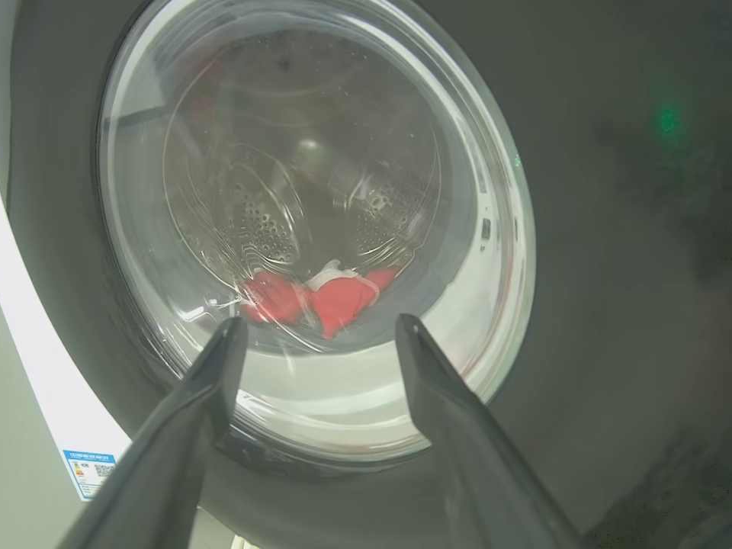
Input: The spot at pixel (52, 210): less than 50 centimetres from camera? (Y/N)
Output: Y
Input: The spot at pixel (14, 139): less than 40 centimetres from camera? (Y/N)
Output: Y
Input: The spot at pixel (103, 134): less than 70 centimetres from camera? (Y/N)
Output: Y
